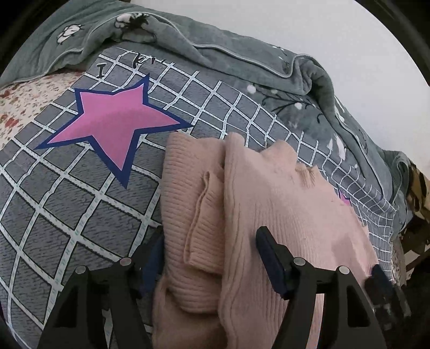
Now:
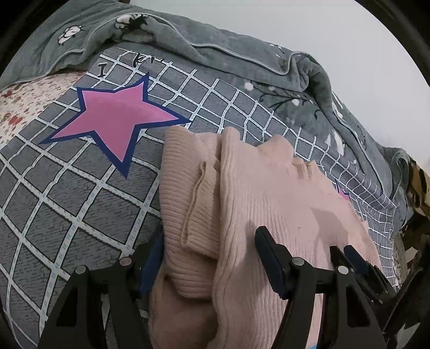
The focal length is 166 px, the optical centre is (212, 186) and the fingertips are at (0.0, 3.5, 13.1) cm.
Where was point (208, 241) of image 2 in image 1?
[212, 257]
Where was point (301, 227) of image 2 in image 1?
[305, 234]
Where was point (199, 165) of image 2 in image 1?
[202, 175]
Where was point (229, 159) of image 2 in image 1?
[233, 165]
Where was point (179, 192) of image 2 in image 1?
[181, 205]
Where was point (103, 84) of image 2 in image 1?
[102, 85]
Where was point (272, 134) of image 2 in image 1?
[274, 138]
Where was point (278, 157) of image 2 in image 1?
[281, 163]
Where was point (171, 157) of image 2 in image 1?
[172, 165]
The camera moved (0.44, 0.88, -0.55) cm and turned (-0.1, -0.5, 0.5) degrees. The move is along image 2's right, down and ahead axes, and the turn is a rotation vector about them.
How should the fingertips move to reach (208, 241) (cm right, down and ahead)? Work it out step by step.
In image 1: (212, 257)
Lens distortion: too large to triangulate
Depth by eye ≈ 10.2 cm
Right of the camera = (x - centre x) · depth / focal length = (208 - 212) · 10.2 / 166 = -0.2 cm
Down from the camera = (y - centre y) · depth / focal length = (241 - 186) · 10.2 / 166 = 3.4 cm
Offset = (right, down, depth) - fingertips = (-0.2, 3.4, 10.2) - (0.0, 3.5, 13.1) = (-0.2, -0.1, -2.9) cm
Between the fingers? maybe
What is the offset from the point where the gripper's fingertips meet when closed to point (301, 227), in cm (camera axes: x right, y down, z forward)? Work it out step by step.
In image 1: (305, 234)
Lens distortion: too large to triangulate
Depth by eye ≈ 13.6 cm
Right of the camera ≈ 8.3 cm
Down from the camera ≈ 3.8 cm
Offset = (right, down, depth) - fingertips = (8.3, 3.8, 13.6) - (0.0, 3.5, 13.1) = (8.3, 0.3, 0.5) cm
Between the fingers? no
